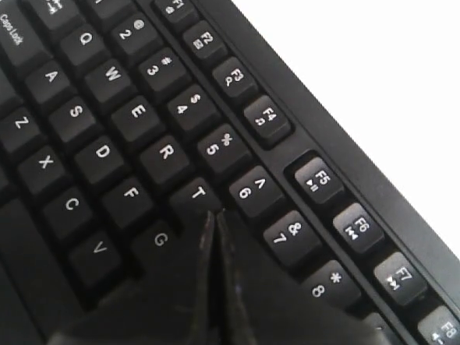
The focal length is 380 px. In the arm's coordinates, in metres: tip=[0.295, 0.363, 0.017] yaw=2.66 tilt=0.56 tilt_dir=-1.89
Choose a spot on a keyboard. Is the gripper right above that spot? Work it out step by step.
Keyboard: pixel (126, 112)
Where the gripper would land: (216, 257)
Gap right in the picture ≈ -0.034 m
Gap up in the picture ≈ 0.051 m
Picture right, in the arm's axes = (cos(yaw), sin(yaw)) = (cos(2.66), sin(2.66)) = (-0.886, 0.463)
Picture up, in the arm's axes = (-sin(yaw), cos(yaw)) = (-0.463, -0.886)
Move = gap right × picture right + gap up × picture up = -0.034 × (-0.886, 0.463) + 0.051 × (-0.463, -0.886) = (0.007, -0.061) m
New position = tip + move = (0.295, 0.363) + (0.007, -0.061) = (0.302, 0.302) m
Length of the move = √(0.007² + (-0.061)²) = 0.061 m
Lined up (within 0.02 m)? 0.061 ≥ 0.02, so no
